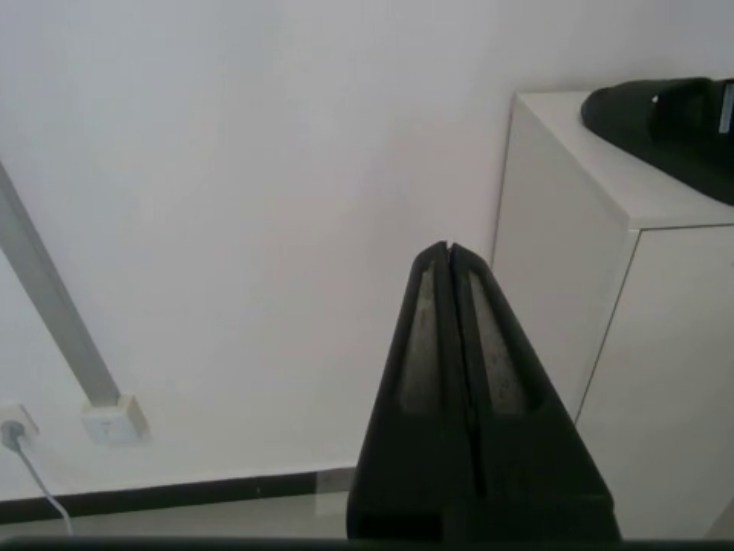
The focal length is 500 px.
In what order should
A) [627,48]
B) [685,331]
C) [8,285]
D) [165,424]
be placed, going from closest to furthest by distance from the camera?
[685,331]
[627,48]
[8,285]
[165,424]

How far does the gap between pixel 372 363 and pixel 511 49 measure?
1.520 feet

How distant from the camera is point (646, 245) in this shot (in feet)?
1.004

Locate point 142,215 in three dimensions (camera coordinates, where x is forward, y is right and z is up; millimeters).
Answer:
(586, -250, 68)

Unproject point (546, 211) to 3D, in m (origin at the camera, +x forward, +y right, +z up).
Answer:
(0.440, 0.162, 0.057)

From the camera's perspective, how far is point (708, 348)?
35.9 centimetres

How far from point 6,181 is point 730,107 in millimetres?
663

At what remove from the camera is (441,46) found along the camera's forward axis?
49.2 cm

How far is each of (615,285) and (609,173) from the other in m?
0.084

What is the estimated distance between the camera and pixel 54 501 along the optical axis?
2.850ft

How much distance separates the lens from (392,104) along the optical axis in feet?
1.719

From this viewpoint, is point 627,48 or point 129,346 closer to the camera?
point 627,48

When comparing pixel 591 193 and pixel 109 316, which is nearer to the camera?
pixel 591 193

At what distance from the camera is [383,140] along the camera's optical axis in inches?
21.51

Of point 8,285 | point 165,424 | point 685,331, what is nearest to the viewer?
point 685,331

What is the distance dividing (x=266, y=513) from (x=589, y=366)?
0.750 meters

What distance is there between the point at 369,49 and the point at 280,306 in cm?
34.2

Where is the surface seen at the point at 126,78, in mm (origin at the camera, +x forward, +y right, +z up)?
(499, -227, 187)

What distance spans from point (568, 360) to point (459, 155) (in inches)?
10.45

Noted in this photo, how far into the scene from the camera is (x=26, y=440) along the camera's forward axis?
0.822 metres

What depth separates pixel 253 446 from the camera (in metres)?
0.862

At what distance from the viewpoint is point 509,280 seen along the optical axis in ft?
1.841

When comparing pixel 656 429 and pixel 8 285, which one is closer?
pixel 656 429
